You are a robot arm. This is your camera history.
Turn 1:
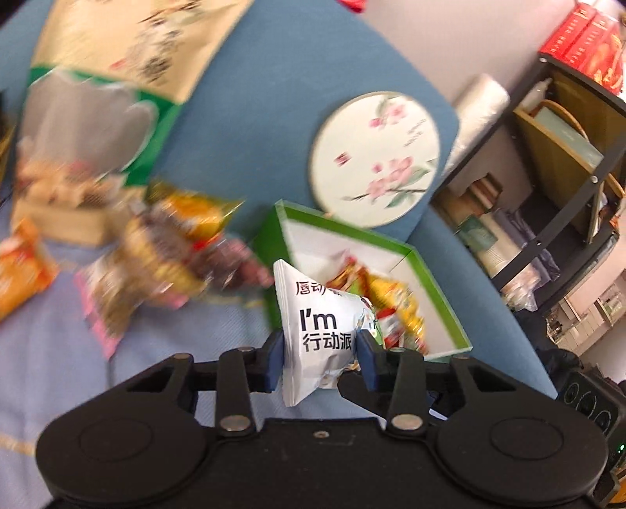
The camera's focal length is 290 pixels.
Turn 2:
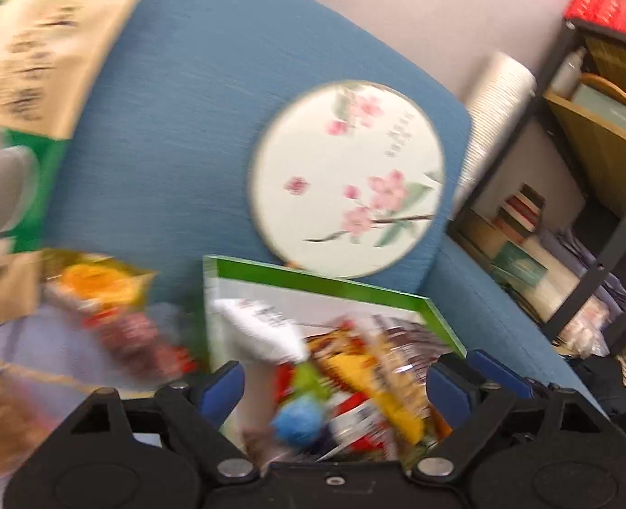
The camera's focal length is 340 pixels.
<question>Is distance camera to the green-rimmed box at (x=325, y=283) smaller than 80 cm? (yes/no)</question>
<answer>Yes.</answer>
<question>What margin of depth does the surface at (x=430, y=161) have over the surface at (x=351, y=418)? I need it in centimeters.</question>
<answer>14.4</answer>
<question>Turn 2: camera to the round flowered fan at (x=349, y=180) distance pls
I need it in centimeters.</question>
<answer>32.3</answer>
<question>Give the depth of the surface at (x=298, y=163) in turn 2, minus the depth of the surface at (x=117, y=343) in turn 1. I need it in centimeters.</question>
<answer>12.1</answer>
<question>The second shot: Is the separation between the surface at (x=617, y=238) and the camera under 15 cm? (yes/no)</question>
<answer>No.</answer>
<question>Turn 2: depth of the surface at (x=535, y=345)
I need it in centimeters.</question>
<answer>33.0</answer>
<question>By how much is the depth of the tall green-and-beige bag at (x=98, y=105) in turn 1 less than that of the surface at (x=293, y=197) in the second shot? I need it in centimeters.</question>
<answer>16.1</answer>
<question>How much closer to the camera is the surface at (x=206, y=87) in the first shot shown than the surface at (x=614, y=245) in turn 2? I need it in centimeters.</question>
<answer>8.0</answer>
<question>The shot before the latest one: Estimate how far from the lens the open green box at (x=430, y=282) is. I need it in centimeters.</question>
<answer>46.4</answer>
